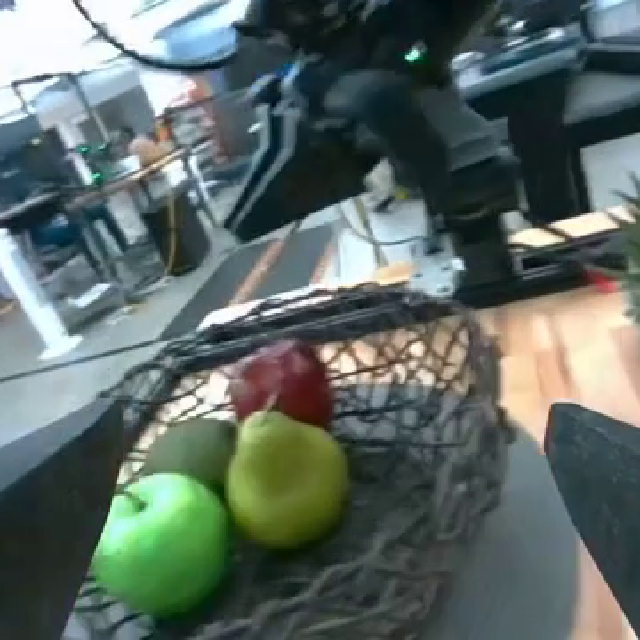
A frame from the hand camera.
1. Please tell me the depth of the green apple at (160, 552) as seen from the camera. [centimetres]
approximately 32.1 centimetres
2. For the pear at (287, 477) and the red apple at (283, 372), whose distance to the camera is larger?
the red apple
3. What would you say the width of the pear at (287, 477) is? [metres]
approximately 0.073 metres
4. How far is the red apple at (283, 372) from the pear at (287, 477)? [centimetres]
approximately 9.9 centimetres
